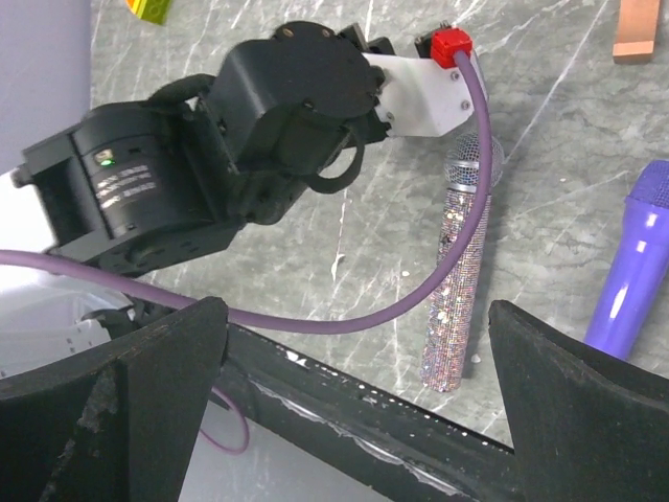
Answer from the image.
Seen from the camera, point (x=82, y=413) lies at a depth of 0.08 meters.
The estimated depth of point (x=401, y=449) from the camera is 0.48 meters.
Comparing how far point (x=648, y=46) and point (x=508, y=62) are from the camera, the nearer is point (x=648, y=46).
